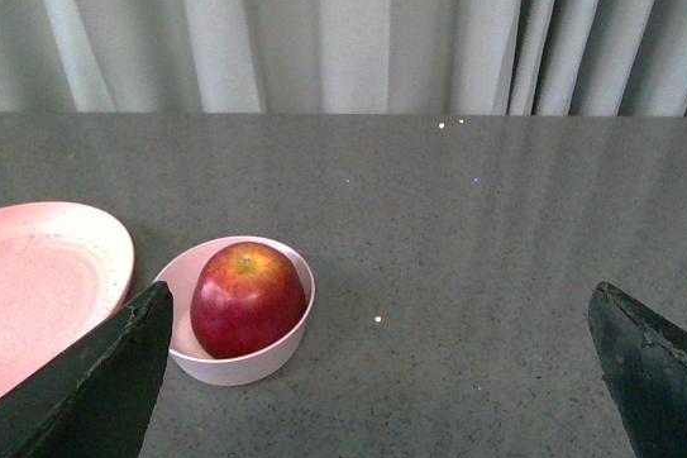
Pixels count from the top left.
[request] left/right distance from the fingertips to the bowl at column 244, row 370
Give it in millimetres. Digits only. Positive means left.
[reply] 72
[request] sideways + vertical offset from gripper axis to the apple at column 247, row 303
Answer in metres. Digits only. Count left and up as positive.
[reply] [0.07, -0.17]
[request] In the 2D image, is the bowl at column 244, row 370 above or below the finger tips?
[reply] below
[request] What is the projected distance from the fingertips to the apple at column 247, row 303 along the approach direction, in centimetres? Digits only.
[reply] 17
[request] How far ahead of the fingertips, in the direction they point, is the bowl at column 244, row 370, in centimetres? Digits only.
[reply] 15
